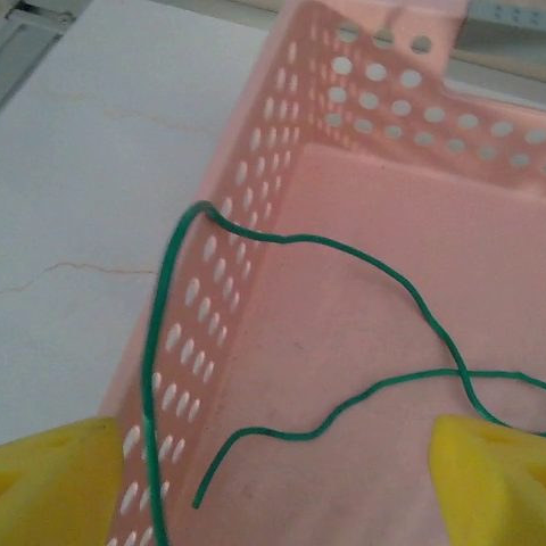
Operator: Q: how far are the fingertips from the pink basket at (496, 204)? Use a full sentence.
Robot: The gap from the gripper tips to the pink basket at (496, 204) is around 0.179 m.
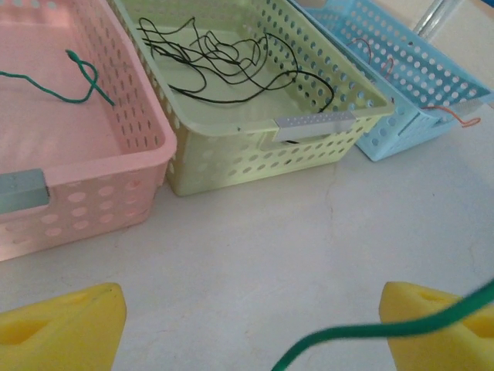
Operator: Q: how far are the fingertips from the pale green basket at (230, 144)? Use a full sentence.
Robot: The gap from the gripper tips to the pale green basket at (230, 144) is around 0.125 m.
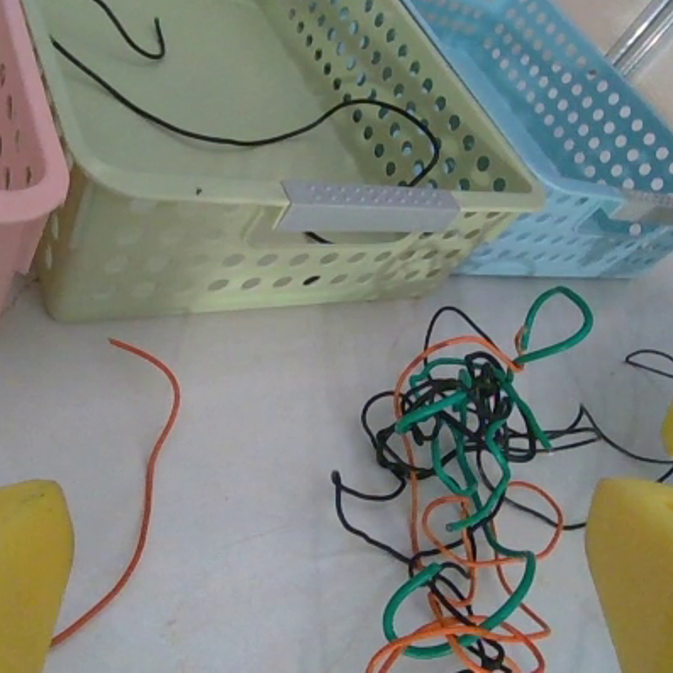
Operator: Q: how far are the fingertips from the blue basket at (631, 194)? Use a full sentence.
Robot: The gap from the gripper tips to the blue basket at (631, 194) is around 0.304 m.
